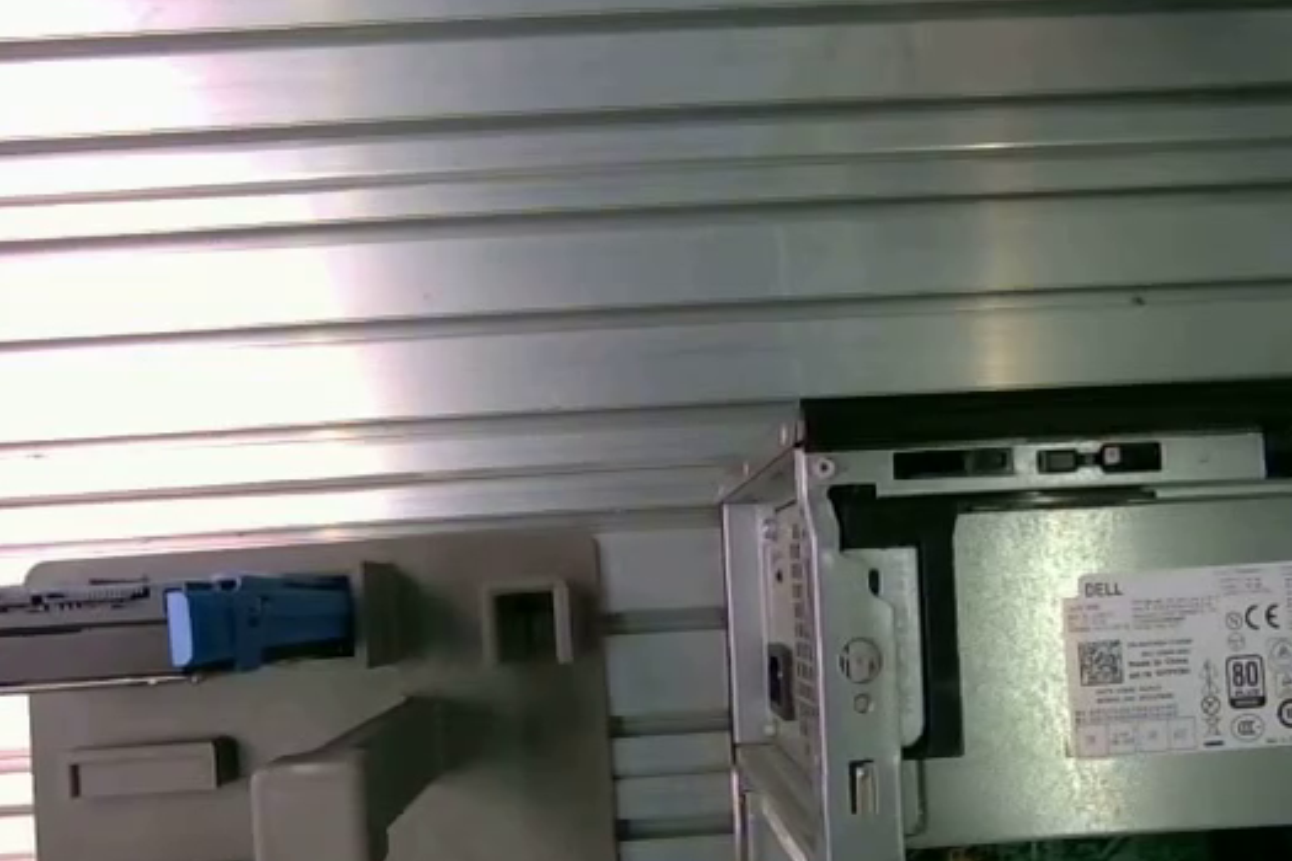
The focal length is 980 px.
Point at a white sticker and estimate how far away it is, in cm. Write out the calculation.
Location: (1248, 655)
Opposite edges: (1223, 566), (1235, 745)
Size in the image = √((1235 - 1223)² + (745 - 566)²) = 179 px
Actual size ≈ 4.1 cm
Depth = focal length · actual size / size in the image = 980 · 4.1 / 179 = 22.4 cm
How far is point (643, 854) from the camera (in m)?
0.37
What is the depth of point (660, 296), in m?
0.38
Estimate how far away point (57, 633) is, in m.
0.22
